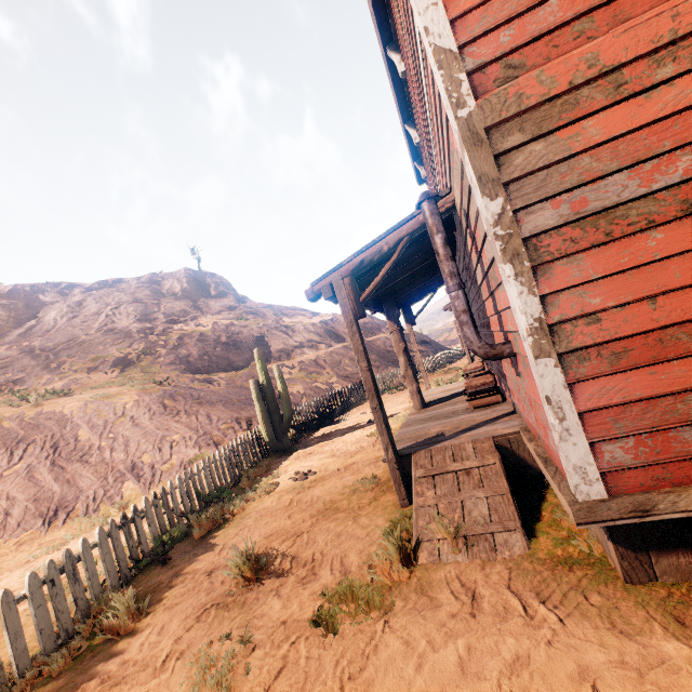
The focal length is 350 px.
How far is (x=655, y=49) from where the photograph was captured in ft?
7.24

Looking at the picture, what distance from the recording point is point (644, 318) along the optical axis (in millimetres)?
2281

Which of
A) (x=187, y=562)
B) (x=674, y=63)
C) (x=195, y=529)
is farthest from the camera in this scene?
(x=195, y=529)

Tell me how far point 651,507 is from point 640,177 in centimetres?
214

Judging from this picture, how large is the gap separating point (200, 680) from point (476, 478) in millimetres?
3148

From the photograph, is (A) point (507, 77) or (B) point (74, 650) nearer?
(A) point (507, 77)

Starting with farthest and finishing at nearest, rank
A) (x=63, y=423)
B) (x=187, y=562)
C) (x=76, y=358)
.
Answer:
(x=76, y=358) → (x=63, y=423) → (x=187, y=562)

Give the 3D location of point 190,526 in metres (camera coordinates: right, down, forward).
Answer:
(-2.96, 3.43, 6.60)

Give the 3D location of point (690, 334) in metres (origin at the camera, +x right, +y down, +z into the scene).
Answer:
(2.20, -0.07, 2.21)

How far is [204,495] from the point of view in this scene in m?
6.85

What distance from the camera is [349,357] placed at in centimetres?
2519

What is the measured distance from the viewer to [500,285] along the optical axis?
3.06m

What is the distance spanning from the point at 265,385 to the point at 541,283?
31.1ft

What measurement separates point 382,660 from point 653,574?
200 centimetres

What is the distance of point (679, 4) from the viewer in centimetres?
216

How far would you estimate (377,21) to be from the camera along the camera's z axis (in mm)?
5016

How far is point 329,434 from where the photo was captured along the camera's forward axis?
11867mm

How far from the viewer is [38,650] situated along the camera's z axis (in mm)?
3900

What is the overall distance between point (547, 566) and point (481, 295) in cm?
320

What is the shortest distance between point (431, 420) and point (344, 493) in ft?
6.68

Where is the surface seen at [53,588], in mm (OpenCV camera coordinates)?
(-3353, 2783, 3967)

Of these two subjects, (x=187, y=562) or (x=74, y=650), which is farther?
(x=187, y=562)
